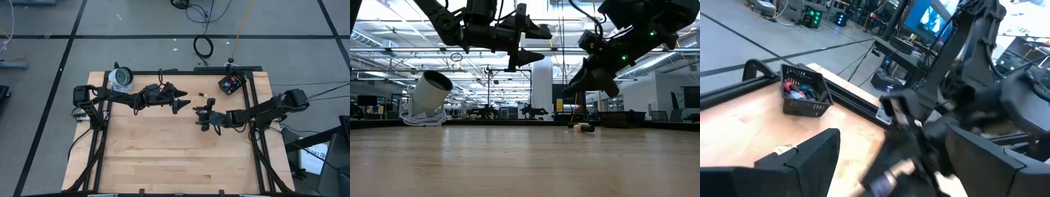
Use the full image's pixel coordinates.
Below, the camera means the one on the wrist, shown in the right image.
the basket at (x=812, y=106) depth along approach from the fingertips ... 27.3 centimeters
the basket at (x=812, y=106) lateral side vs the fingertips ... Left
